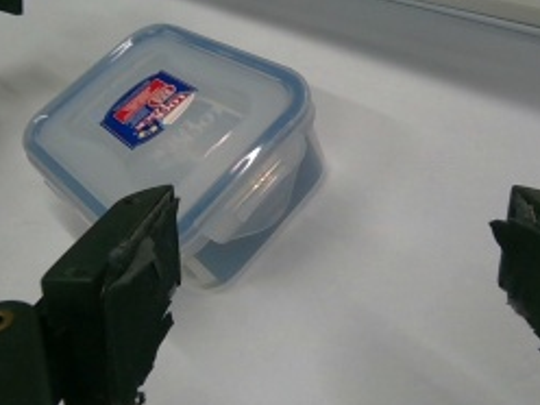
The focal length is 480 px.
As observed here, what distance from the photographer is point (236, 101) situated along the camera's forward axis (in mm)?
184

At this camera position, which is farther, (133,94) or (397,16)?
(397,16)

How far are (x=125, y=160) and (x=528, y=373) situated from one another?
0.523ft

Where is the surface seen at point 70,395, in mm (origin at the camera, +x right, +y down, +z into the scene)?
(-29, 28, 72)

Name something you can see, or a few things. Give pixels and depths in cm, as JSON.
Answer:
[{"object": "container", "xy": [177, 136], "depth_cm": 18.4}]

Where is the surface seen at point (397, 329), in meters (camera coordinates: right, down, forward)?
(0.045, 0.045, 0.166)

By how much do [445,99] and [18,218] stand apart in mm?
235

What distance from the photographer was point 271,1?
1.021 ft

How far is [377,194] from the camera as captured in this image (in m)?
0.200

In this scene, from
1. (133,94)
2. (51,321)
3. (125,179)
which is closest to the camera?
(51,321)

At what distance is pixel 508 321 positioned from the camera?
15.4 cm

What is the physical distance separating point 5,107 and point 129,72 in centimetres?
17.3

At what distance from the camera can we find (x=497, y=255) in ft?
0.550

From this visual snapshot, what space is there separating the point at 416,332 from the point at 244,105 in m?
0.104

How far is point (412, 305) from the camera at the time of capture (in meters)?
0.169

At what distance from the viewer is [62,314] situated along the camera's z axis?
6.9 cm

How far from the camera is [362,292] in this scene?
17.8 centimetres
